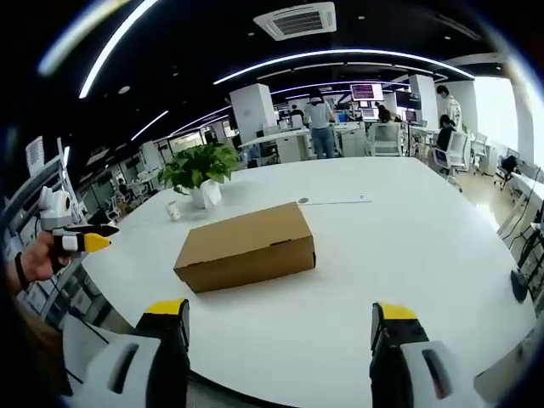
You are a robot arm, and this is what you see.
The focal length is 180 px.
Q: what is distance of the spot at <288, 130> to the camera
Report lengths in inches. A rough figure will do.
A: It's about 186 inches away.
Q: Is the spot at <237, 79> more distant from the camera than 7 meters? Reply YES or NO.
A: NO
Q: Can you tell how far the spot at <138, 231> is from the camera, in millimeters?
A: That's 798 millimeters.
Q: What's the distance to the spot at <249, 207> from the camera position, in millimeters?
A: Its depth is about 695 millimeters.
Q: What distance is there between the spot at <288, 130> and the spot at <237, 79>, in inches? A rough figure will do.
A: They're about 86 inches apart.
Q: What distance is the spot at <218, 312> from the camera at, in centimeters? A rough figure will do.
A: Roughly 31 centimeters.
